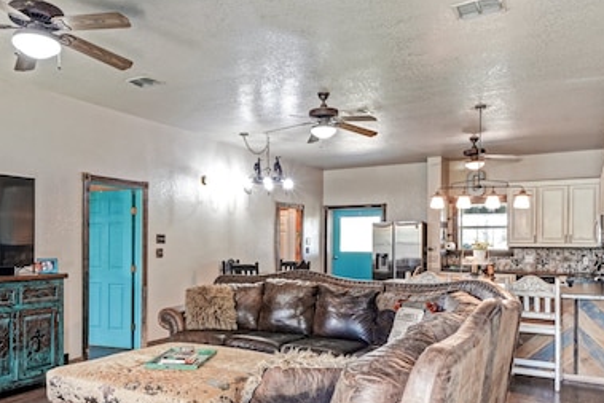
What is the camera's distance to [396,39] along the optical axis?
3986 millimetres

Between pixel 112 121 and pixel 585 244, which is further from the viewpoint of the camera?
pixel 585 244

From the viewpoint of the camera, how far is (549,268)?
8.50m

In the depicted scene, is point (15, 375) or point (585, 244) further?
point (585, 244)

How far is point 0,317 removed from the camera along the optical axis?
12.9 feet

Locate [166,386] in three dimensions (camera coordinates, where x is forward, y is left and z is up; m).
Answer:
(2.78, 0.76, -1.04)

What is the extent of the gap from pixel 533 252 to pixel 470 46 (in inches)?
212

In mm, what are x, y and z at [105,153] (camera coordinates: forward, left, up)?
(5711, 2189, 528)

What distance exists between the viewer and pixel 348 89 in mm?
5175

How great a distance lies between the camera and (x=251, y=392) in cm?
204

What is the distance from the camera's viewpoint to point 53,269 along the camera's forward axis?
186 inches

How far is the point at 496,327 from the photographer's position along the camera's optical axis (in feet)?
8.31

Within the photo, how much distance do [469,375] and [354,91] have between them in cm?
368

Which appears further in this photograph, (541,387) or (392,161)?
(392,161)

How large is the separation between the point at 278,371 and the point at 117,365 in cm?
165

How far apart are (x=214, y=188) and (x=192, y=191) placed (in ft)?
1.64

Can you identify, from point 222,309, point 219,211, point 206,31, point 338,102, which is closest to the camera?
point 206,31

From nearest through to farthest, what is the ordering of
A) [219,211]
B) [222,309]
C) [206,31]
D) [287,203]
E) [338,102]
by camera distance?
[206,31] < [222,309] < [338,102] < [219,211] < [287,203]

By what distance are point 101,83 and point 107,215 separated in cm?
188

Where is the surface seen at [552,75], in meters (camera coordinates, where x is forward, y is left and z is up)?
(4.91, -2.16, 1.08)

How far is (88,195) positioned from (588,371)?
205 inches

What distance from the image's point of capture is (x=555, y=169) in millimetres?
8752

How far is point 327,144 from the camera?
7758 mm
